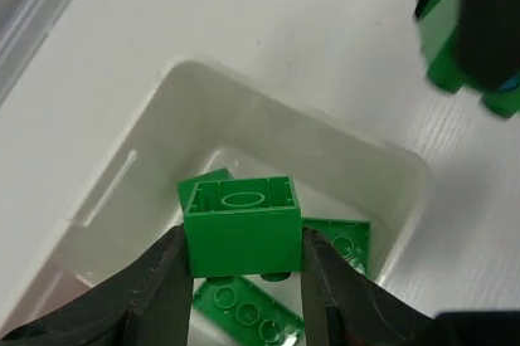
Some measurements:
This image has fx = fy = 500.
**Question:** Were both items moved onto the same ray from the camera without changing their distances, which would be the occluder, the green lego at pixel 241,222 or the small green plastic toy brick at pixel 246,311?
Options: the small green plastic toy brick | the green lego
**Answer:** the green lego

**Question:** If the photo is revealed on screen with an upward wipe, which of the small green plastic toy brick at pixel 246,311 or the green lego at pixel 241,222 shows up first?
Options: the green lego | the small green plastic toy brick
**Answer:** the small green plastic toy brick

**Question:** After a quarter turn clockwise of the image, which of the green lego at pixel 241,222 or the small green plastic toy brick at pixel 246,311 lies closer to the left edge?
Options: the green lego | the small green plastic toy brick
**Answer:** the small green plastic toy brick

